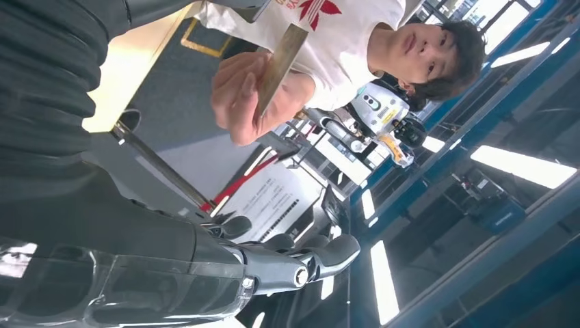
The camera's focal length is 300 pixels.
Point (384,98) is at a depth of 1.960 meters.
